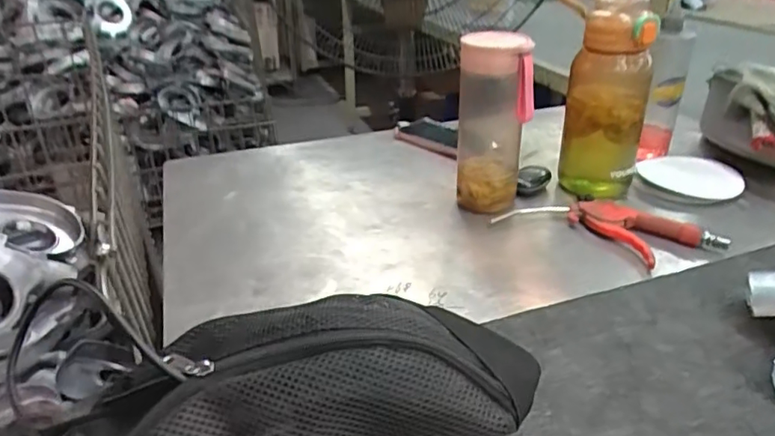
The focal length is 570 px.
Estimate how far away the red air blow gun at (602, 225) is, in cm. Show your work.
Edges: (490, 220), (731, 243)
True size ≈ 25.3 cm
Size in the image = √((731 - 490)² + (243 - 220)²) = 242 px
Depth = focal length × true size / size in the image = 570 × 25.3 / 242 = 59.6 cm
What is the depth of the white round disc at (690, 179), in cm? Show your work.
Edges: (635, 170), (746, 186)
True size ≈ 14.0 cm
Size in the image = √((746 - 635)² + (186 - 170)²) = 112 px
Depth = focal length × true size / size in the image = 570 × 14.0 / 112 = 71.2 cm
